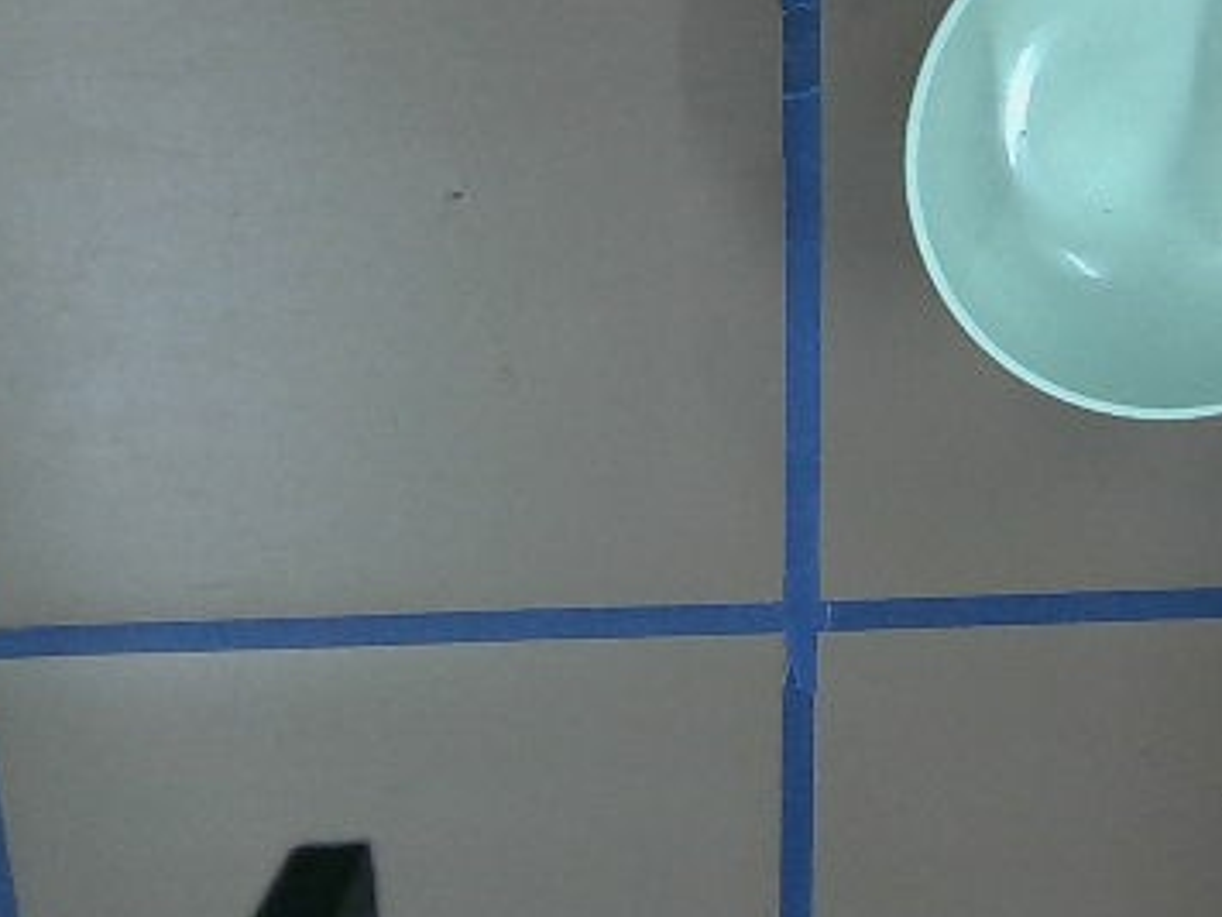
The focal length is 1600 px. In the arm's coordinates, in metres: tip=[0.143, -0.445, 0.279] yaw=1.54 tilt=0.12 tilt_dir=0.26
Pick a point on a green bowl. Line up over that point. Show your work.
Green bowl: at (1189, 139)
Spot straight below the gripper: (741, 268)
Gap right in the image ≈ 0.120 m
Gap up in the image ≈ 0.033 m
Image right, in the arm's axes = (cos(yaw), sin(yaw)) = (cos(1.54), sin(1.54)) = (0.031, 1.000)
Image up, in the arm's axes = (-sin(yaw), cos(yaw)) = (-1.000, 0.031)
Move = gap right * image right + gap up * image up = 0.120 * (0.031, 1.000) + 0.033 * (-1.000, 0.031) = (-0.029, 0.121) m
Goal = tip + move = (0.143, -0.445) + (-0.029, 0.121) = (0.114, -0.324) m
Distance to move = sqrt((-0.029)^2 + 0.121^2) = 0.124 m
Lined up to begin with (within 0.02 m)? 0.124 >= 0.02, so no
